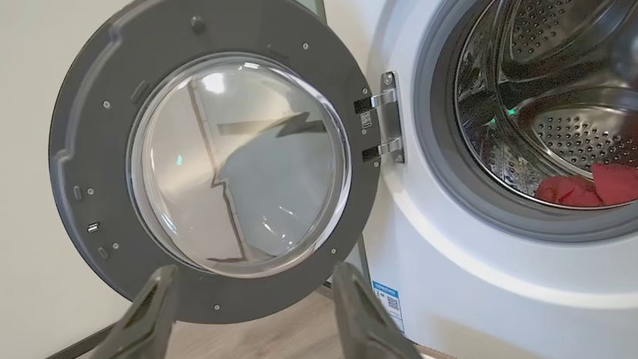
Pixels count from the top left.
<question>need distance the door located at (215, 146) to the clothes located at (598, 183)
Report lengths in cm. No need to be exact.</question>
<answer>It's about 54 centimetres.</answer>
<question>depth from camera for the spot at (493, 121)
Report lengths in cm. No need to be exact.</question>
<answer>About 81 centimetres from the camera.</answer>
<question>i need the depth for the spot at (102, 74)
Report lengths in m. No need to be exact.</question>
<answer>I'd say 0.40 metres.</answer>
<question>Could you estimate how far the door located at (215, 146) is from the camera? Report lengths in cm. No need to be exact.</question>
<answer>The depth is 47 centimetres.</answer>
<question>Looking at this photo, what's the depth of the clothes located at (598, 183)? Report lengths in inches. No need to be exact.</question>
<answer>Somewhere near 23 inches.</answer>
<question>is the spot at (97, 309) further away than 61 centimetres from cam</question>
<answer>Yes.</answer>
